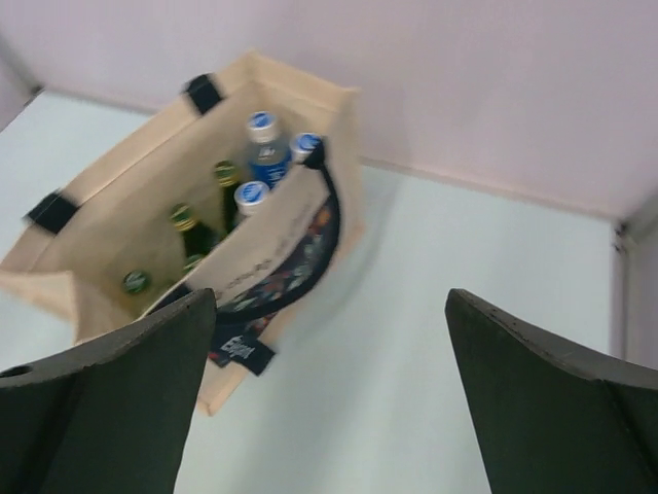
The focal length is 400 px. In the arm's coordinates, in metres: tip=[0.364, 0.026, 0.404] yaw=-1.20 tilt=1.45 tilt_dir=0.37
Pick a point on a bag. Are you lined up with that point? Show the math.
Bag: at (104, 226)
Where the gripper would land if lowered straight down: (347, 435)
Offset right in the image ≈ -0.237 m
Offset up in the image ≈ 0.167 m
Image right, in the arm's axes = (cos(yaw), sin(yaw)) = (cos(-1.20), sin(-1.20)) = (0.362, -0.932)
Image up, in the arm's axes = (-sin(yaw), cos(yaw)) = (0.932, 0.362)
Move = offset right · image right + offset up · image up = -0.237 · (0.362, -0.932) + 0.167 · (0.932, 0.362) = (0.070, 0.281) m
New position = tip + move = (0.364, 0.026) + (0.070, 0.281) = (0.434, 0.307) m
Distance to move = √(0.070² + 0.281²) = 0.290 m
Lined up (within 0.02 m)? 0.290 ≥ 0.02, so no
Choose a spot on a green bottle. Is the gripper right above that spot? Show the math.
Green bottle: at (227, 175)
Where the gripper would land if lowered straight down: (347, 435)
Offset right in the image ≈ -0.124 m
Offset up in the image ≈ 0.240 m
Image right, in the arm's axes = (cos(yaw), sin(yaw)) = (cos(-1.20), sin(-1.20)) = (0.362, -0.932)
Image up, in the arm's axes = (-sin(yaw), cos(yaw)) = (0.932, 0.362)
Move = offset right · image right + offset up · image up = -0.124 · (0.362, -0.932) + 0.240 · (0.932, 0.362) = (0.179, 0.202) m
New position = tip + move = (0.364, 0.026) + (0.179, 0.202) = (0.543, 0.228) m
Distance to move = √(0.179² + 0.202²) = 0.270 m
Lined up (within 0.02 m)? 0.270 ≥ 0.02, so no
